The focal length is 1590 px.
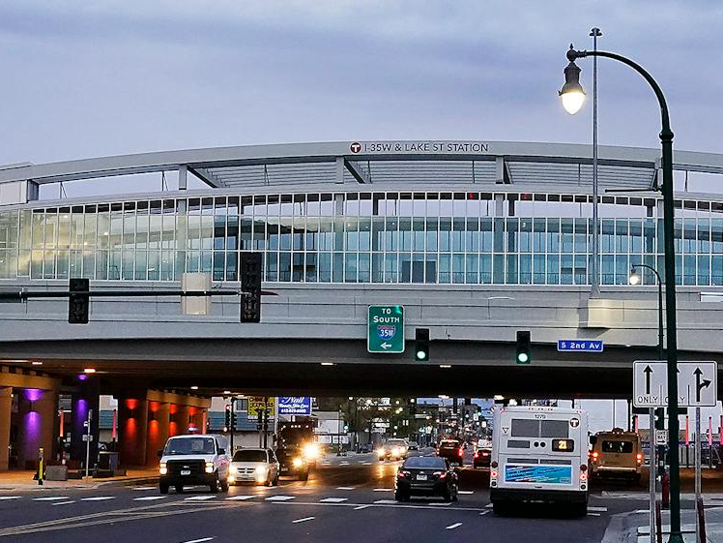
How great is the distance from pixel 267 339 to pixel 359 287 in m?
7.15

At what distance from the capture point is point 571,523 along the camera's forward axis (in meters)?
39.0

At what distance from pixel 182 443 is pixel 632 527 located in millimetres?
21446

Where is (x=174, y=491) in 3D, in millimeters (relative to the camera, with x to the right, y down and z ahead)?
(-6214, 7302, 53417)

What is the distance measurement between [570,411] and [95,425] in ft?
128

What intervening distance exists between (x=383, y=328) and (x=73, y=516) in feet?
91.3

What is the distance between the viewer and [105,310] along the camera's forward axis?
217 ft

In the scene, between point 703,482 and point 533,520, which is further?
point 703,482

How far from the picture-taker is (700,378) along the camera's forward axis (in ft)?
80.2

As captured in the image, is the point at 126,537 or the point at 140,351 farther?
the point at 140,351

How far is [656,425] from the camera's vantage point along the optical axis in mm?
40858

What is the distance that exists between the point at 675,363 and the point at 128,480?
46.1 meters

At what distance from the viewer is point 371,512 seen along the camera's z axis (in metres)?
40.3

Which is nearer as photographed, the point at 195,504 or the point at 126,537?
the point at 126,537

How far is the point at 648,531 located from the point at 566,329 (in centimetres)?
3032

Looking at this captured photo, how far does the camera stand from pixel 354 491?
5598 cm

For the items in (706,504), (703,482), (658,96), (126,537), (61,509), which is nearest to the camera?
(658,96)

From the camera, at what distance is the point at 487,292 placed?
247 feet

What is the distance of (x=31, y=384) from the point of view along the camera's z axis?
80.7 m

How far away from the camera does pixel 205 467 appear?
2082 inches

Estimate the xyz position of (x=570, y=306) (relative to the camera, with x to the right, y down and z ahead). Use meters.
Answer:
(8.36, 1.39, 63.13)

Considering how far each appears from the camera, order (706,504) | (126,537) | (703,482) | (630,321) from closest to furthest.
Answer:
(126,537)
(706,504)
(630,321)
(703,482)

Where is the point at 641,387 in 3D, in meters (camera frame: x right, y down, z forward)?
(4.44, 1.84, 25.09)
